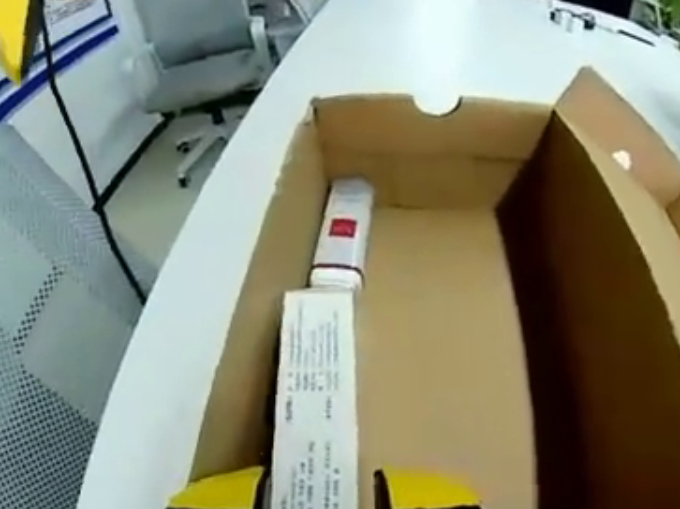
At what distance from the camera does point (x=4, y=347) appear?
15.8 centimeters
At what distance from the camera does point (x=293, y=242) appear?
18.8 centimeters
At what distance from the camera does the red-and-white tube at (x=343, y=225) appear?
22.9 centimeters
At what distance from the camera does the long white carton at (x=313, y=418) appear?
11.8 centimeters
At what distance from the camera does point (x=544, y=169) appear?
21.9 centimeters
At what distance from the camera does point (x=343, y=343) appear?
13.8 centimeters
